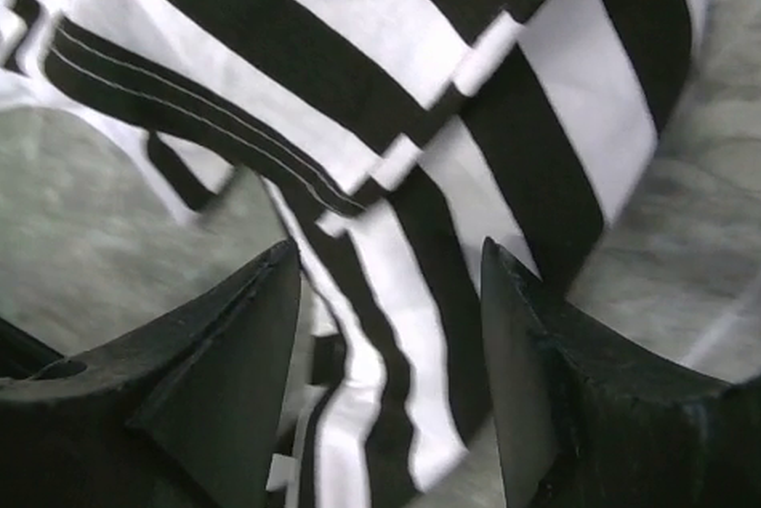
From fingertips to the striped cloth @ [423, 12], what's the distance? 57mm
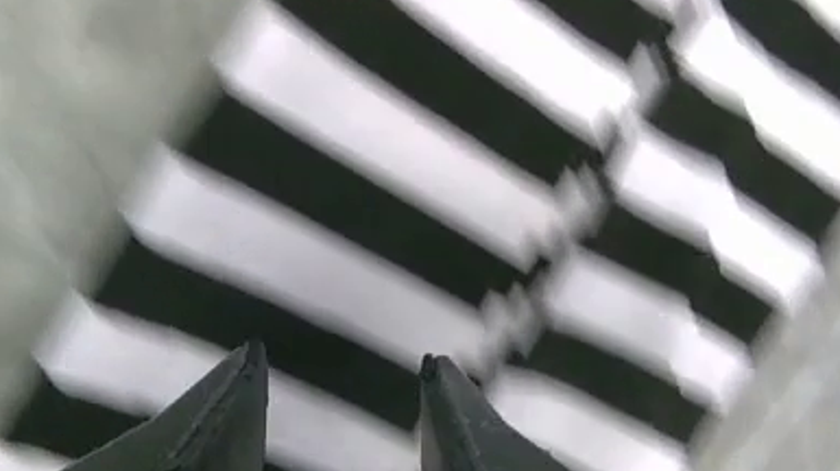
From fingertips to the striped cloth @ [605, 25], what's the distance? 135mm
